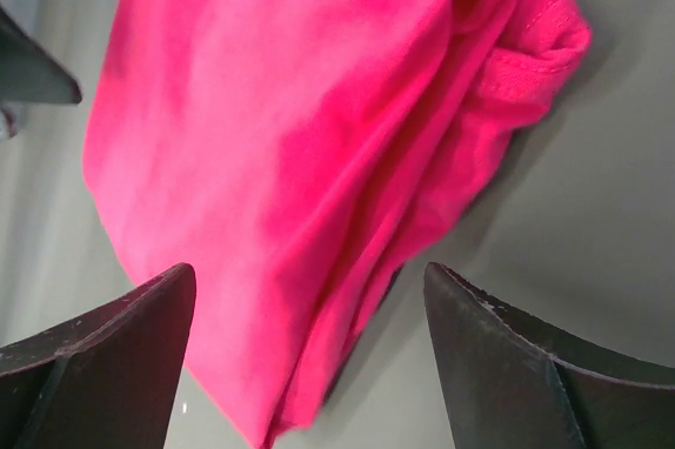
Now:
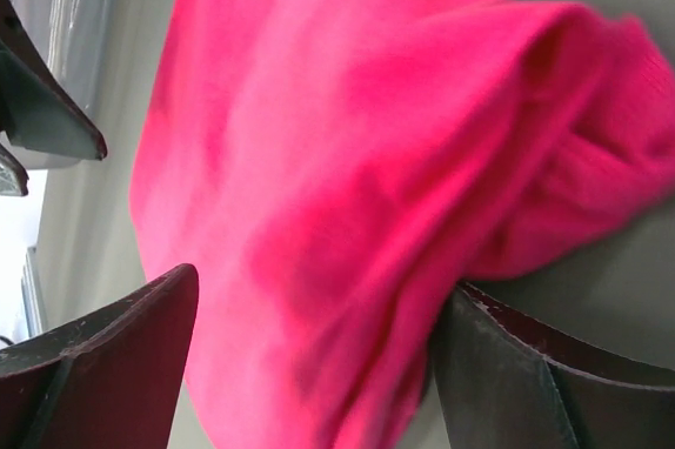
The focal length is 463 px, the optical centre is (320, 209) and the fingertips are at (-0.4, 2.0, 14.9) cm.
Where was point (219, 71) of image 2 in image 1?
[180, 25]
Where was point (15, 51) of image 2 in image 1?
out of view
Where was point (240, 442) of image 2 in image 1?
[219, 353]
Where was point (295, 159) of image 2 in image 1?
[262, 99]
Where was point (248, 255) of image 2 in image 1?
[219, 188]
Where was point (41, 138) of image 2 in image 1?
[10, 87]
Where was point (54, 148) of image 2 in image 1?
[25, 97]
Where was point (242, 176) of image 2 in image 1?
[209, 121]
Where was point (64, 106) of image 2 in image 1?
[38, 56]
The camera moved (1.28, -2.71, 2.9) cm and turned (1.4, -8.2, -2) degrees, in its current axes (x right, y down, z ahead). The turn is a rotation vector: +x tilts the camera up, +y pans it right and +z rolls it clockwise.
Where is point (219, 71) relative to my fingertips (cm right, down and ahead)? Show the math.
Same point in image 1: (180, 25)
Lens distortion: small
Corrected for the turn = (180, 25) rotated by (-1.4, 8.2, 2) degrees = (257, 40)
Disparity in x = 257 - 219 = 38 px
Pixels from centre = 257 - 320 = -63 px
Depth = (focal length * move right - pixels from centre * move ahead) / disparity = (463 * 1.28 - (-63) * 2.9) / 38 = (592.64 - (-182.7)) / 38 = 775.34 / 38 = 20.4 cm
Right of the camera = (x - centre x) * depth / focal length = (219 - 320) * 20.4 / 463 = -4.5 cm
Down from the camera = (y - centre y) * depth / focal length = (71 - 209) * 20.4 / 463 = -6.1 cm
From the fingertips = (right, down, depth) - fingertips = (-4.5, -6.1, 20.4) - (-0.4, 2.0, 14.9) = (-4.1, -8.1, 5.5) cm
Between the fingers? no
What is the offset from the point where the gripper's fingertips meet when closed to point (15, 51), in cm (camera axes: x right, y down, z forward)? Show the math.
Same point in image 1: out of view, so can't triangulate
Depth by eye ~ 22.0 cm
Right of the camera ~ -14.7 cm
Down from the camera ~ -7.7 cm
From the fingertips = (right, down, depth) - fingertips = (-14.7, -7.7, 22.0) - (-0.4, 2.0, 14.9) = (-14.3, -9.7, 7.1) cm
Between the fingers? no
